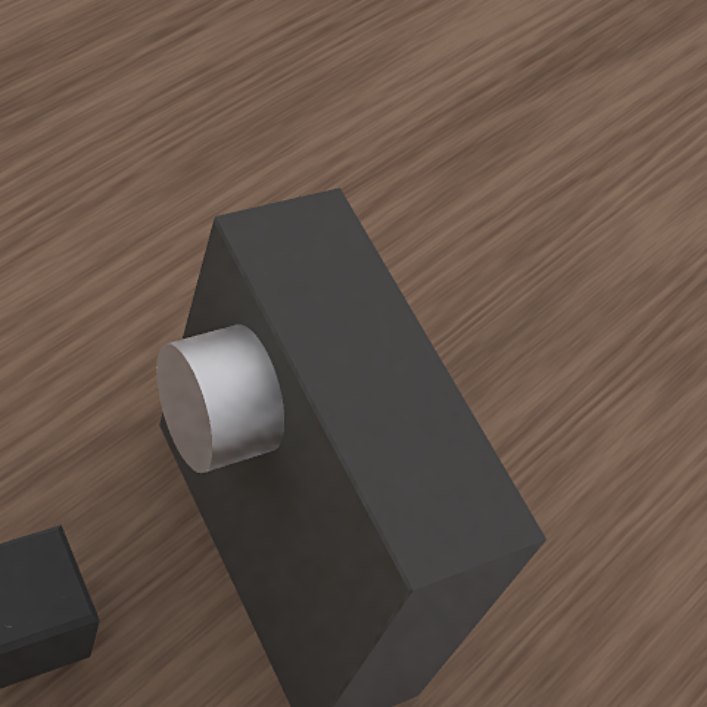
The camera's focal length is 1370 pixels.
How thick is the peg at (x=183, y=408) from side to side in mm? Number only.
23
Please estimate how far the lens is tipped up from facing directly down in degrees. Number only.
37
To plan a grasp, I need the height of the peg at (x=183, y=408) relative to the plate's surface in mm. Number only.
14
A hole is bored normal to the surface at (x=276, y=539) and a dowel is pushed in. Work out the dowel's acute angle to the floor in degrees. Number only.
0
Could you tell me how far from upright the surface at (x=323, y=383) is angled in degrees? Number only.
90
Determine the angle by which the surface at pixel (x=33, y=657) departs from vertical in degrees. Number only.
0
